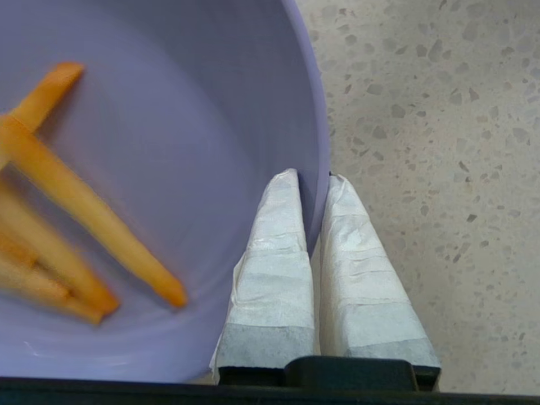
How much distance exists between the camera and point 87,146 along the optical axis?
0.475ft

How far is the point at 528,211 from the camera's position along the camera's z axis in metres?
0.133

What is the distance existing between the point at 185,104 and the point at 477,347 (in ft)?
0.542

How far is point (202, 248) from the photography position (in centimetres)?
15.9

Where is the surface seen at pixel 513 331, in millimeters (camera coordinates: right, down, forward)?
(108, 57, 157)

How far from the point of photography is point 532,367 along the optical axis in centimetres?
16.4

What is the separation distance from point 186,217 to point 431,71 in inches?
4.23

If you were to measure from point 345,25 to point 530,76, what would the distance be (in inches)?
2.45

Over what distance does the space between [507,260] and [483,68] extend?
0.252 ft

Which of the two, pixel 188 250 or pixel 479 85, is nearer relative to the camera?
pixel 479 85

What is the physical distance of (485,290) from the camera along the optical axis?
149 mm

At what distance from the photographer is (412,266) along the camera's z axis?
14.7 centimetres

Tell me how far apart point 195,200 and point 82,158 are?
0.048 meters

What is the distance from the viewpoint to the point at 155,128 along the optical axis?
0.142 metres

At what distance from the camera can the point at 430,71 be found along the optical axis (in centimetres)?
11.6

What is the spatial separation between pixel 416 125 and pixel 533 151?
0.042m

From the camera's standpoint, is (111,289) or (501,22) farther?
(111,289)

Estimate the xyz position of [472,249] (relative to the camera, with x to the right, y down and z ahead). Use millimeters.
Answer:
(80, 19, 142)

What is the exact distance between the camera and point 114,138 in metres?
0.143

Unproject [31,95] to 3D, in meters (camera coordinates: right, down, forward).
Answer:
(-0.090, -0.040, 0.137)

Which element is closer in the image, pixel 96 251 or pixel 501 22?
pixel 501 22
